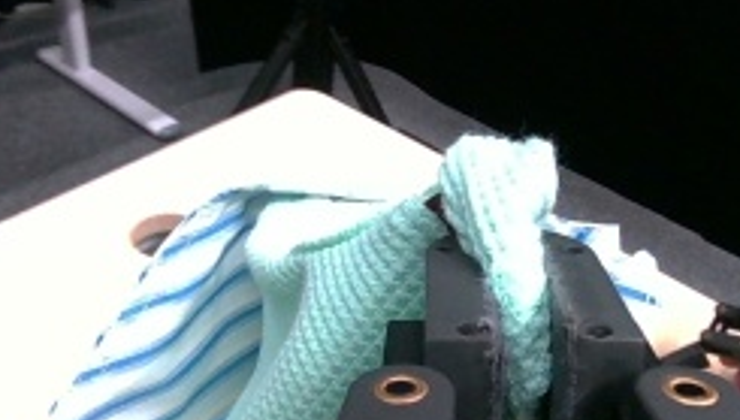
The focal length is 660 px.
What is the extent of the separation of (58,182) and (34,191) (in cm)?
5.4

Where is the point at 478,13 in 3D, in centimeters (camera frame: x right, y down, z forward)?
(23.6, -41.9, 140.7)

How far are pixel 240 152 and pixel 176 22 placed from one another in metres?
1.838

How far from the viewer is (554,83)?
134.4cm

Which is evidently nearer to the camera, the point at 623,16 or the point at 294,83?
the point at 623,16

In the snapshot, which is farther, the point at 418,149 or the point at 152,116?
the point at 152,116

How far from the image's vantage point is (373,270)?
0.367ft

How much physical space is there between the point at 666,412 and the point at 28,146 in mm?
1800

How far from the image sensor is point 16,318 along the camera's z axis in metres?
0.422

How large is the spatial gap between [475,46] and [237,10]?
616mm

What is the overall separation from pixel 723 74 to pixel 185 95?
4.605 feet

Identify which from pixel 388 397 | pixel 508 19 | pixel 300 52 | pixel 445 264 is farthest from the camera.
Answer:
pixel 300 52

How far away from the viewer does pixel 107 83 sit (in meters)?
1.855

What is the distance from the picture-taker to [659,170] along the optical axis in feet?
4.120

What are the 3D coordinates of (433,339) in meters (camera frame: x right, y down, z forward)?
(0.008, 0.015, 0.076)

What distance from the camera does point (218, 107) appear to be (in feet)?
6.264

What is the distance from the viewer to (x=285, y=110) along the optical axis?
0.647 metres

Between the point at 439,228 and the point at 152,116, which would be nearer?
the point at 439,228

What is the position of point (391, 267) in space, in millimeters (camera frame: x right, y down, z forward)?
(4, 10, 110)

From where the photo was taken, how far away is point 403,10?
1.549 m

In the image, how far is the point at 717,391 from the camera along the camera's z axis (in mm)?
66

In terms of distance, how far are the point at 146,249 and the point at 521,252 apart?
430mm

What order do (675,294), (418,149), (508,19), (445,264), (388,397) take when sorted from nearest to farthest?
(388,397) < (445,264) < (675,294) < (418,149) < (508,19)
